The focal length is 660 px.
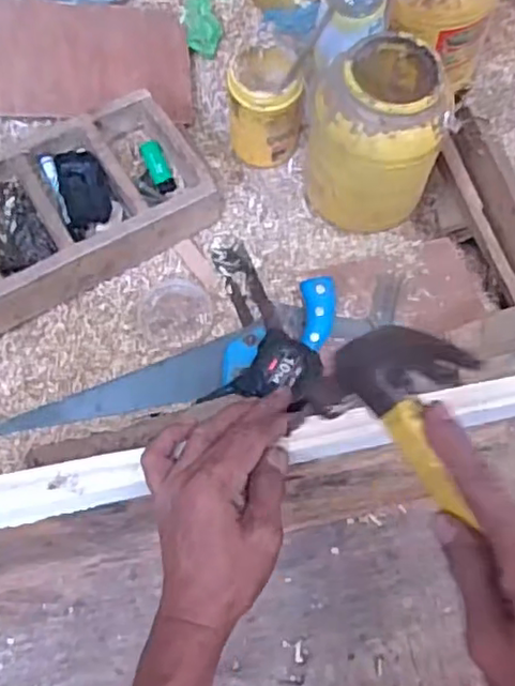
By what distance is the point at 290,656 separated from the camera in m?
0.650

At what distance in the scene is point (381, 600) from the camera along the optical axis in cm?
66.4

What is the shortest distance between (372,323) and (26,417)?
0.422 meters

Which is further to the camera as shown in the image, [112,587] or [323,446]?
[112,587]

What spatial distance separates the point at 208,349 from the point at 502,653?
1.717 feet

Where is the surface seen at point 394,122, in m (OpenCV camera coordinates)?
(0.141, -0.227, 0.676)

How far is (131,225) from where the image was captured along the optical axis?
2.542ft

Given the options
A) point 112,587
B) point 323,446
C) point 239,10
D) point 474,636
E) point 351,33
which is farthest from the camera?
point 239,10

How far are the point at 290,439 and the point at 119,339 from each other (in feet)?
1.237

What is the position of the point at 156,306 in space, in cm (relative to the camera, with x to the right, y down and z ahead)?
(-12.5, -4.5, 81.8)

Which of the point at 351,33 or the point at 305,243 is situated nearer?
the point at 351,33

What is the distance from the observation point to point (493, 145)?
91.6cm

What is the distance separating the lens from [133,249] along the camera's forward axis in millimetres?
791

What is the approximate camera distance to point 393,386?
378mm

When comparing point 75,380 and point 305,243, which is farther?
point 305,243

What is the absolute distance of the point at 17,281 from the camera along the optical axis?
0.729 m

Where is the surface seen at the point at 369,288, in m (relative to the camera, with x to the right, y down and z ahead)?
(0.142, -0.069, 0.834)

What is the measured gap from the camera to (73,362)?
79.1 centimetres

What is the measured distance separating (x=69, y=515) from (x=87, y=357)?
31.3cm

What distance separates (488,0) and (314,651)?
2.461 feet

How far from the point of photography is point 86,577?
26.73 inches

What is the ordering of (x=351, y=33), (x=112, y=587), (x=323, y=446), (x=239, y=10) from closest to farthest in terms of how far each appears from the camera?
1. (x=323, y=446)
2. (x=112, y=587)
3. (x=351, y=33)
4. (x=239, y=10)

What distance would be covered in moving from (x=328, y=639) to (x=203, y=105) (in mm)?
699
